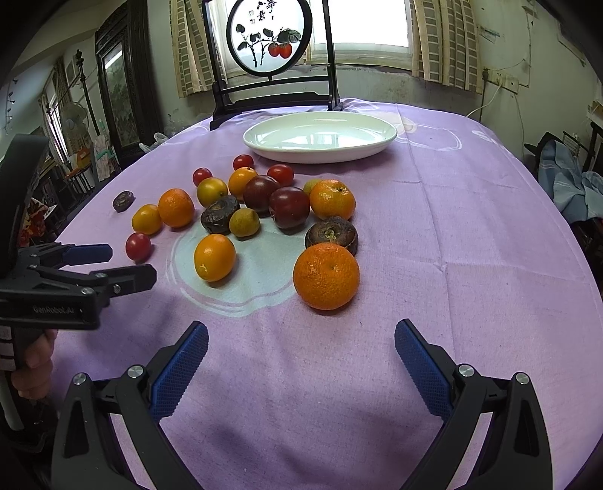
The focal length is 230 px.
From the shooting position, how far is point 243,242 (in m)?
0.212

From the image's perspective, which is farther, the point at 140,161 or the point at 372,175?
the point at 140,161

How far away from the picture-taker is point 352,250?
0.179 metres

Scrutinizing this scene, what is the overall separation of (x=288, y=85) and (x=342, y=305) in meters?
1.270

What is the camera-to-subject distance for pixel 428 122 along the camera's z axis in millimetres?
415

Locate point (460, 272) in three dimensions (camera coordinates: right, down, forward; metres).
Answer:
(0.129, 0.013, 0.159)

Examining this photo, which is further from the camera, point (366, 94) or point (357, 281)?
point (366, 94)

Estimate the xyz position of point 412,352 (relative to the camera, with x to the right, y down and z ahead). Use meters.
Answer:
(0.050, 0.043, 0.090)

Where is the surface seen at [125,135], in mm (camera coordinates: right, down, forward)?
(-1377, -937, 1222)

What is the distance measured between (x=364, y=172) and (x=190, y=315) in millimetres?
259

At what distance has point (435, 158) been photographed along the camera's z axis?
29.9 cm

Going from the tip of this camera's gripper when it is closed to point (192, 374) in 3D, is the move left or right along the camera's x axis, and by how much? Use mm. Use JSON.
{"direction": "left", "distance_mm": 51}

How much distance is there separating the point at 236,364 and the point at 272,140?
0.373 metres

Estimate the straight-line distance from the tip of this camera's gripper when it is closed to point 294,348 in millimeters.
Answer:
24

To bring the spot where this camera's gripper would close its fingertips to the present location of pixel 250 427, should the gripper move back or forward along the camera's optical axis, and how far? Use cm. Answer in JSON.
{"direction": "back", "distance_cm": 2.5}

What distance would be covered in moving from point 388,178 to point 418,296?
0.174 metres

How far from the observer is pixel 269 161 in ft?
1.080

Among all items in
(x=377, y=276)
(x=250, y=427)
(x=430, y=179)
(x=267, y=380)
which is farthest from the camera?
(x=430, y=179)

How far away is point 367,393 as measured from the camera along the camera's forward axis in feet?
0.368

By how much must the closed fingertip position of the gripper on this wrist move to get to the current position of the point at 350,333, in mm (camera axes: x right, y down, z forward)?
(29, 12, 12)

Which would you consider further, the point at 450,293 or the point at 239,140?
the point at 239,140

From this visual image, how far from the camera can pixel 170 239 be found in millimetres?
229

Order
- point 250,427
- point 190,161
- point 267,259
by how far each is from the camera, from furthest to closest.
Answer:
point 190,161 → point 267,259 → point 250,427

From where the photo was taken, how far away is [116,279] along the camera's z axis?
0.347 ft

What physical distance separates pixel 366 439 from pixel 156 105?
1966 mm

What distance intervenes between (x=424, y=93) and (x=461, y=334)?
1188 mm

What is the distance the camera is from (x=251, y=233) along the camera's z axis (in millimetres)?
211
